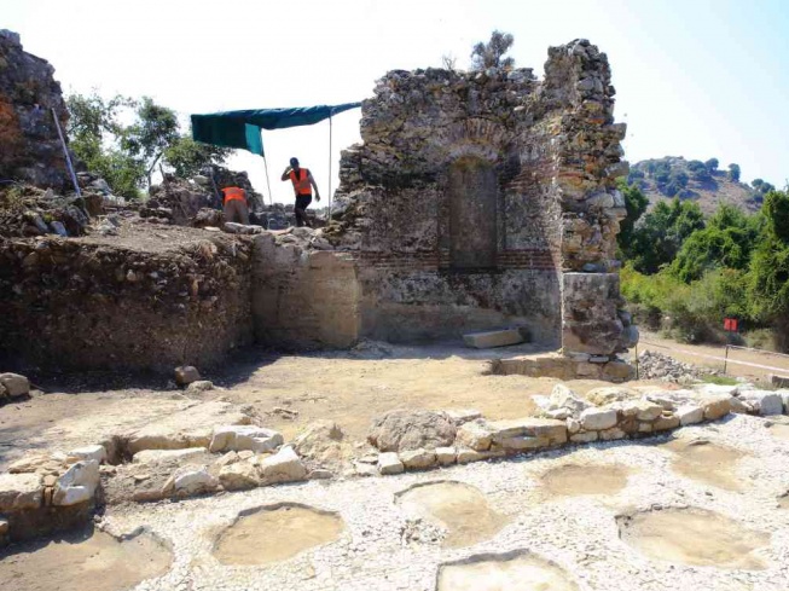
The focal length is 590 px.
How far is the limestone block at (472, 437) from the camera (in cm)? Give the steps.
Edges: (456, 435), (493, 435)
Physical size ≈ 30.8 cm
Size in pixels = 493 − 456 = 37 px
Distance from the camera = focal length × physical size / size in pixels = 590 × 30.8 / 37 = 491.1 cm
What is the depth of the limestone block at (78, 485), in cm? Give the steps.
Edges: (55, 484), (99, 484)
Physical size ≈ 28.2 cm
Size in pixels = 99 − 55 = 44 px
Distance from the camera = focal length × physical size / size in pixels = 590 × 28.2 / 44 = 378.1 cm
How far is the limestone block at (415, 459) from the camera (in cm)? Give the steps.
Edges: (401, 460), (436, 455)
Physical size ≈ 28.2 cm
Size in pixels = √((436 − 401)² + (460 − 455)²) = 35 px
Distance from the camera = focal length × physical size / size in pixels = 590 × 28.2 / 35 = 475.4 cm
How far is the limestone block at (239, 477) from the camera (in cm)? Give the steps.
Edges: (218, 475), (258, 475)
Physical size ≈ 28.8 cm
Size in pixels = 258 − 218 = 40 px
Distance from the camera = focal length × physical size / size in pixels = 590 × 28.8 / 40 = 424.8 cm
